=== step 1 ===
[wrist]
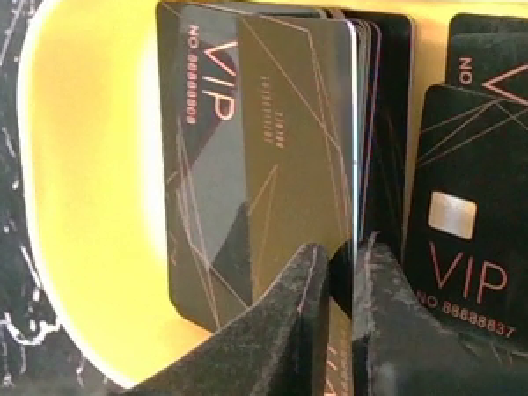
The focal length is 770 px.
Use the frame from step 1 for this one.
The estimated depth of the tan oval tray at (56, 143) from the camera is 208 mm.
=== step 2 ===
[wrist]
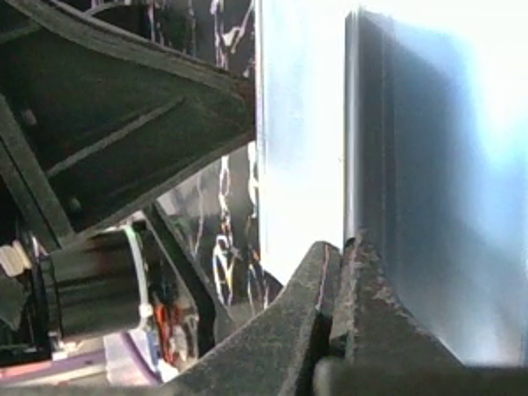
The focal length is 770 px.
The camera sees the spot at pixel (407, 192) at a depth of 167 mm.
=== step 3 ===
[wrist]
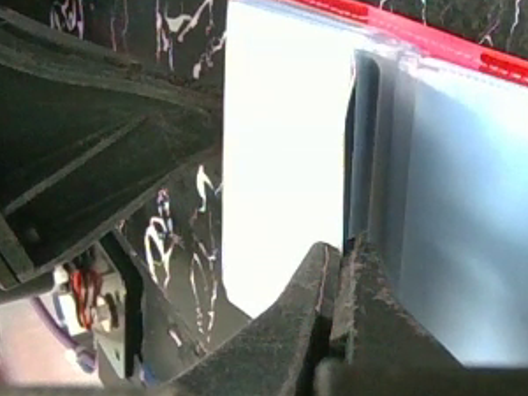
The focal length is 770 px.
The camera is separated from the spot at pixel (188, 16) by 279 mm.
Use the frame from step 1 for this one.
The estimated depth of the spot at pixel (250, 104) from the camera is 174 mm.
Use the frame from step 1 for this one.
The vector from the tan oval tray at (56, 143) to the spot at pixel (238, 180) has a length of 54 mm.
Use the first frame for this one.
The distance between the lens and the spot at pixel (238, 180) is 185 mm.
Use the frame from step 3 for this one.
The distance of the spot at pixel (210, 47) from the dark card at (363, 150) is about 113 mm.
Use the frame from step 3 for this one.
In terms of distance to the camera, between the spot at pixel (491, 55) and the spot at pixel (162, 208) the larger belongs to the spot at pixel (162, 208).
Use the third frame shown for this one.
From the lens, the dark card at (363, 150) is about 173 mm away.
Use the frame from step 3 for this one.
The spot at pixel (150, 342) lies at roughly 397 mm from the camera.
